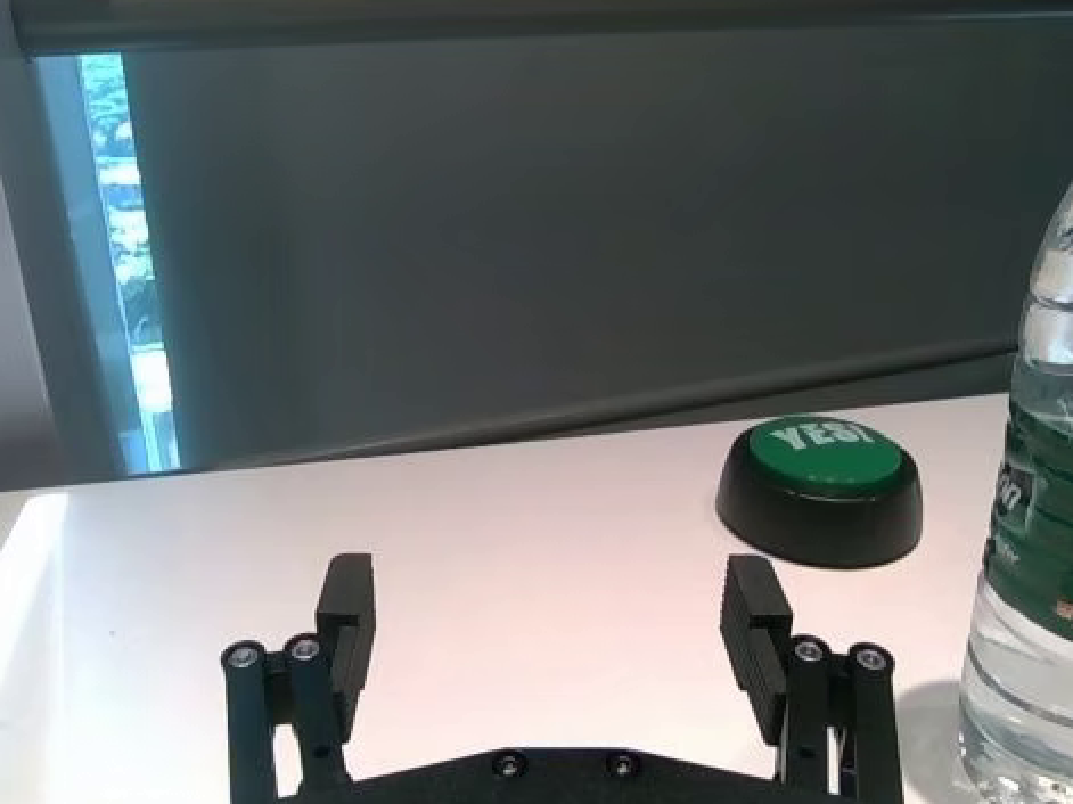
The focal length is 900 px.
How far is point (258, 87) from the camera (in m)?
0.831
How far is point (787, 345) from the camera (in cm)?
108.7
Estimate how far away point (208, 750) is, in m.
0.285
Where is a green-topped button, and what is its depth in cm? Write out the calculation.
Position in the image: (816, 488)
Edges: (718, 490), (919, 490)
Size in the image = 919 - 718 = 201 px
Actual size ≈ 8.2 cm
Depth = focal length * actual size / size in the image = 900 * 8.2 / 201 = 36.7 cm
